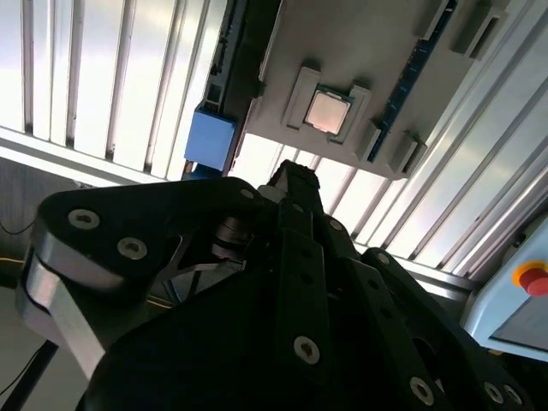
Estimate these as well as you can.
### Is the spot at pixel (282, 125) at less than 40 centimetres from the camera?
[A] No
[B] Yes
[B]

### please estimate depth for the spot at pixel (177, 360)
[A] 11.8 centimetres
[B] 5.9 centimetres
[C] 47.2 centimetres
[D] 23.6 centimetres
[B]

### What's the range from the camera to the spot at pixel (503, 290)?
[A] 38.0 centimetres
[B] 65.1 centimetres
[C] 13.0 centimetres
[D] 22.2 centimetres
[A]

